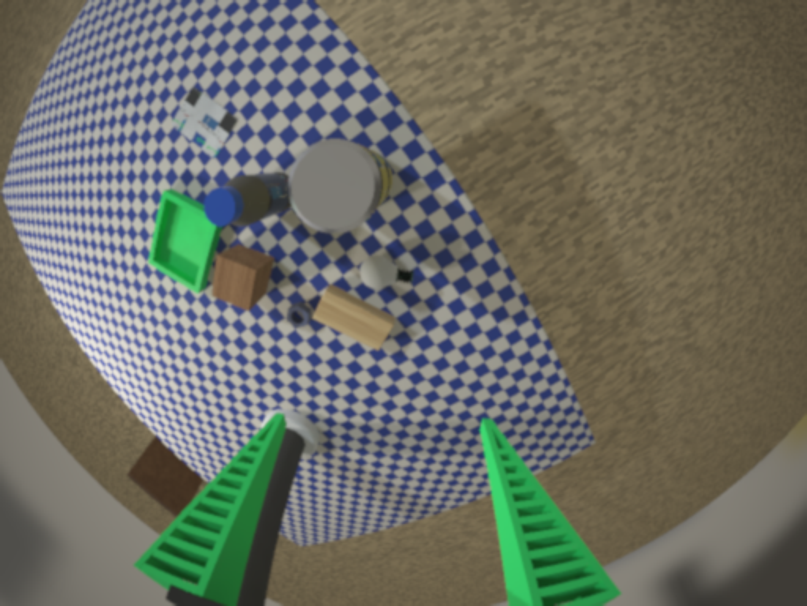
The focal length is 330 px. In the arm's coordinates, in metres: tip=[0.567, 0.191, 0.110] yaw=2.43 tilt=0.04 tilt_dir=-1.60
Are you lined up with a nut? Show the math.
Nut: at (295, 319)
Going straight down, the gripper lands at: (400, 276)
Error right in the image ≈ -0.125 m
Error up in the image ≈ -0.060 m
Image right, in the arm's axes = (cos(yaw), sin(yaw)) = (cos(2.43), sin(2.43)) = (-0.757, 0.653)
Image up, in the arm's axes = (-sin(yaw), cos(yaw)) = (-0.653, -0.757)
Move = error right · image right + error up · image up = -0.125 · (-0.757, 0.653) + (-0.060) · (-0.653, -0.757) = (0.134, -0.036) m
Target = tip + move = (0.567, 0.191) + (0.134, -0.036) = (0.701, 0.155) m
Distance to move = √(0.134² + (-0.036)²) = 0.139 m
Lined up (within 0.02 m)? 0.139 ≥ 0.02, so no
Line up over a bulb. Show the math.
Bulb: at (383, 272)
Going straight down, the gripper lands at: (400, 276)
Error right in the image ≈ -0.016 m
Error up in the image ≈ 0.008 m
Image right, in the arm's axes = (cos(yaw), sin(yaw)) = (cos(2.43), sin(2.43)) = (-0.757, 0.653)
Image up, in the arm's axes = (-sin(yaw), cos(yaw)) = (-0.653, -0.757)
Move = error right · image right + error up · image up = -0.016 · (-0.757, 0.653) + 0.008 · (-0.653, -0.757) = (0.007, -0.017) m
Target = tip + move = (0.567, 0.191) + (0.007, -0.017) = (0.574, 0.174) m
Distance to move = √(0.007² + (-0.017)²) = 0.018 m
Lined up to begin with (within 0.02 m)? 0.018 < 0.02, so yes
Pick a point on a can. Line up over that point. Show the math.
Can: at (338, 185)
Going straight down, the gripper lands at: (400, 276)
Error right in the image ≈ -0.037 m
Error up in the image ≈ 0.097 m
Image right, in the arm's axes = (cos(yaw), sin(yaw)) = (cos(2.43), sin(2.43)) = (-0.757, 0.653)
Image up, in the arm's axes = (-sin(yaw), cos(yaw)) = (-0.653, -0.757)
Move = error right · image right + error up · image up = -0.037 · (-0.757, 0.653) + 0.097 · (-0.653, -0.757) = (-0.035, -0.098) m
Target = tip + move = (0.567, 0.191) + (-0.035, -0.098) = (0.532, 0.093) m
Distance to move = √((-0.035)² + (-0.098)²) = 0.104 m
Lined up to begin with (within 0.02 m)? 0.104 ≥ 0.02, so no
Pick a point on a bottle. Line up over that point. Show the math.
Bottle: at (248, 199)
Going straight down, the gripper lands at: (400, 276)
Error right in the image ≈ -0.119 m
Error up in the image ≈ 0.090 m
Image right, in the arm's axes = (cos(yaw), sin(yaw)) = (cos(2.43), sin(2.43)) = (-0.757, 0.653)
Image up, in the arm's axes = (-sin(yaw), cos(yaw)) = (-0.653, -0.757)
Move = error right · image right + error up · image up = -0.119 · (-0.757, 0.653) + 0.090 · (-0.653, -0.757) = (0.031, -0.146) m
Target = tip + move = (0.567, 0.191) + (0.031, -0.146) = (0.598, 0.045) m
Distance to move = √(0.031² + (-0.146)²) = 0.149 m
Lined up to begin with (within 0.02 m)? 0.149 ≥ 0.02, so no
